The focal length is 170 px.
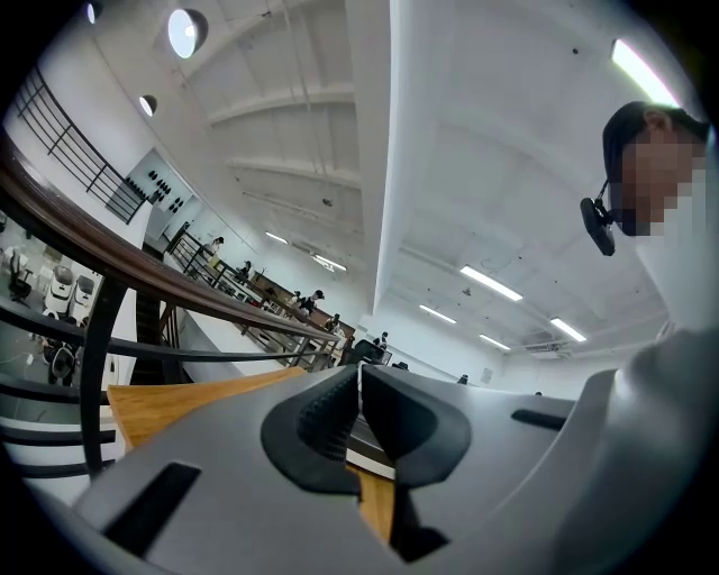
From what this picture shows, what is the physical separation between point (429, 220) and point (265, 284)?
5313 mm

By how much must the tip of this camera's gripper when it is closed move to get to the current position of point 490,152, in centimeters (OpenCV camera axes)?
(160.5, -162.9, 129.7)

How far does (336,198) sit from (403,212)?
1.699 meters

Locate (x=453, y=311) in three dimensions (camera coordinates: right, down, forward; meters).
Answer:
(3.080, 0.894, 4.900)

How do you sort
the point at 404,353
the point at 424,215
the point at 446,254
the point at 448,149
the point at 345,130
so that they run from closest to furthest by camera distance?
the point at 448,149
the point at 345,130
the point at 424,215
the point at 446,254
the point at 404,353

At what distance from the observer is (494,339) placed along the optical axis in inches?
164.04

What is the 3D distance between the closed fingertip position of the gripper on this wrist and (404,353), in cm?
553.9

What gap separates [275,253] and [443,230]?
550.1cm

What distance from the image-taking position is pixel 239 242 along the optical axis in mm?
5185

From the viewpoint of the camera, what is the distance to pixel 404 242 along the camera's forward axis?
365.6 centimetres

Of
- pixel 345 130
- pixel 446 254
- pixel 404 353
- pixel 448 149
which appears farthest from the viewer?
pixel 404 353

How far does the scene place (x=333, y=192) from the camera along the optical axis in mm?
3274

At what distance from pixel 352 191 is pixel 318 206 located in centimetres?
121.0

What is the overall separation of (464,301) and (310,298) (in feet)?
13.323

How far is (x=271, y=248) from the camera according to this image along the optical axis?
5958 mm

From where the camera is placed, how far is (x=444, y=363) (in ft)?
15.834

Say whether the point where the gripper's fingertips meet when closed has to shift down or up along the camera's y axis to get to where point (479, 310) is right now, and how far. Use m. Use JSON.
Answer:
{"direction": "down", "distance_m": 0.726}

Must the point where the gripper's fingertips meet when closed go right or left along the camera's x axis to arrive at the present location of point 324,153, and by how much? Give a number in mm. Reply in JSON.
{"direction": "left", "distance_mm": 577}

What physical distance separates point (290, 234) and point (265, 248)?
116.2cm

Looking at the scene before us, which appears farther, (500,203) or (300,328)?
(500,203)

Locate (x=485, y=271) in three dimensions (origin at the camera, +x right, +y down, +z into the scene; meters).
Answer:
(2.725, -0.255, 3.051)

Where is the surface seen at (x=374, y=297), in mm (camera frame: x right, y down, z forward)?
(417, 300, 3692)

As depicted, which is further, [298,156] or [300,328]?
[298,156]

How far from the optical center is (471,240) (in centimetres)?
265.9

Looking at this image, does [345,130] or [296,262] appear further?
[296,262]

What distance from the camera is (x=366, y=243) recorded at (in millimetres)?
1946

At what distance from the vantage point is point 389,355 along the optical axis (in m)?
4.738
